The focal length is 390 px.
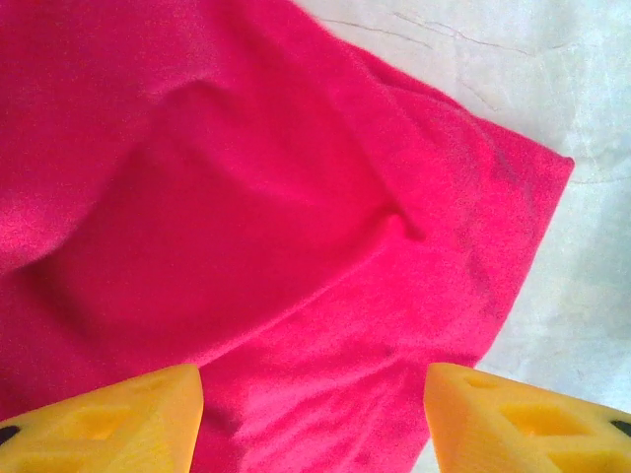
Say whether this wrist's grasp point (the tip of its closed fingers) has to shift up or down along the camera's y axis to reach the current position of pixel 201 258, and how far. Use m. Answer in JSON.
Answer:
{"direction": "up", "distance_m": 0.028}

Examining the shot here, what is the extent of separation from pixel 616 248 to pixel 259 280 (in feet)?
0.797

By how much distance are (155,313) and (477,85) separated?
0.161 metres

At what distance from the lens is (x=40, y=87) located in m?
0.108

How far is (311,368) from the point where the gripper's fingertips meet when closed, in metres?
0.081

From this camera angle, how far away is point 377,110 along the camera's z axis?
0.463ft

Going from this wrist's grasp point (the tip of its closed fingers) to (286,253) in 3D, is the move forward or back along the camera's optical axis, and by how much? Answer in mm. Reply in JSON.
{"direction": "forward", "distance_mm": 57}

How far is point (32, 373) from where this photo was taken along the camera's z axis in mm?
135

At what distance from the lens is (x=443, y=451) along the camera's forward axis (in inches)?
3.25

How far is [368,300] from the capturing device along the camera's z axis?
0.174 meters

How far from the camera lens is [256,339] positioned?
0.518ft

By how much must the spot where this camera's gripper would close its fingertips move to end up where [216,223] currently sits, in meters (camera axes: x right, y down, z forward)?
(-0.035, -0.040, 0.047)

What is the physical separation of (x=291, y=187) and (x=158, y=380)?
84 millimetres

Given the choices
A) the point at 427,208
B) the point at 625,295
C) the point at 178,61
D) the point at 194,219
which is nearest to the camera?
the point at 178,61

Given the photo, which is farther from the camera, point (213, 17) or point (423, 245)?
point (423, 245)

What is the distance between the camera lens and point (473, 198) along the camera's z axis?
0.177m

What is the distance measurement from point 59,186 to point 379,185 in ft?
0.361

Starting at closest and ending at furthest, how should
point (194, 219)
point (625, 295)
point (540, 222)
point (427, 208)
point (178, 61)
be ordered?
point (178, 61) → point (194, 219) → point (427, 208) → point (540, 222) → point (625, 295)

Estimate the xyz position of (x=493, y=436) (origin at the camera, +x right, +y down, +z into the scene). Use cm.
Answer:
(2.9, 3.1, 6.1)

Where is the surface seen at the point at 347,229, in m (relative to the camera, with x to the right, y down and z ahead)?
(0.015, -0.003, 0.155)

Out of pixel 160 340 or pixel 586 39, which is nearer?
pixel 160 340

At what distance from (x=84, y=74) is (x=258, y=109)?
5.2cm

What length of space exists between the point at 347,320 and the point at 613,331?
0.249 metres

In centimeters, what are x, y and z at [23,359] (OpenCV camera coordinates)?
(-9.9, 4.2, 13.2)

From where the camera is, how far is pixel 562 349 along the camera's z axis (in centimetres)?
27.4

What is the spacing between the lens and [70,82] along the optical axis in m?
0.109
